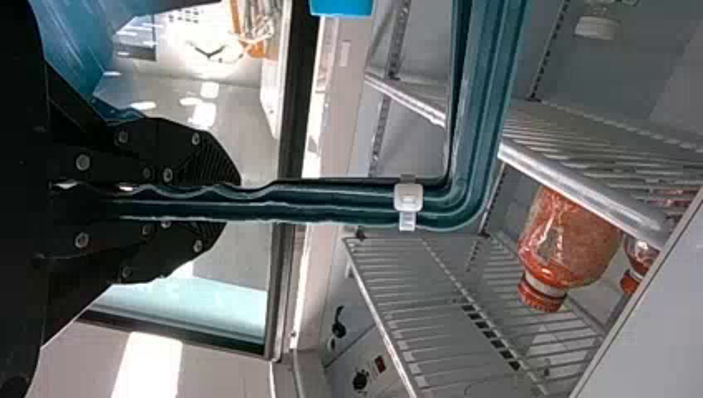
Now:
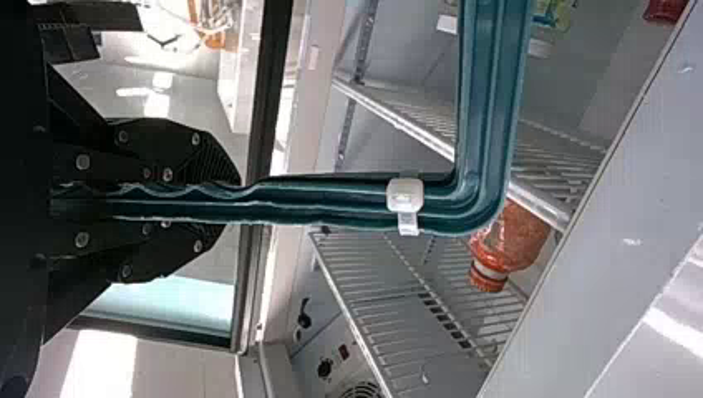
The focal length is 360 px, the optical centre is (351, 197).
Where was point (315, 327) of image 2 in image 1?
[350, 337]
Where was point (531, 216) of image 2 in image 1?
[600, 222]
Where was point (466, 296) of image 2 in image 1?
[514, 309]
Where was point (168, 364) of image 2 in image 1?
[209, 365]
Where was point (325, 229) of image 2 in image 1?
[360, 235]
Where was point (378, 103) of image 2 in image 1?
[413, 97]
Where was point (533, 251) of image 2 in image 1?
[599, 263]
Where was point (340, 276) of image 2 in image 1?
[374, 284]
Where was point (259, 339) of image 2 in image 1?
[293, 346]
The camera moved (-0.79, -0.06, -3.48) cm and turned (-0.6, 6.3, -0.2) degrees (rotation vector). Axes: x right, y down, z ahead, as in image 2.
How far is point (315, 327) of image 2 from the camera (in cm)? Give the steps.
In image 1: (350, 337)
Lens distortion: small
Corrected for the turn = (350, 337) rotated by (0.6, -6.3, 0.2) degrees = (310, 333)
Shift in y = 333 − 327 = 6 px, too small to triangulate
Estimated depth ≈ 77.0 cm
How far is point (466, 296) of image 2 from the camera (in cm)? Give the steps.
In image 1: (514, 309)
Lens distortion: small
Corrected for the turn = (514, 309) rotated by (0.6, -6.3, 0.2) degrees = (468, 301)
Shift in y = 301 − 296 = 5 px, too small to triangulate
Estimated depth ≈ 62.1 cm
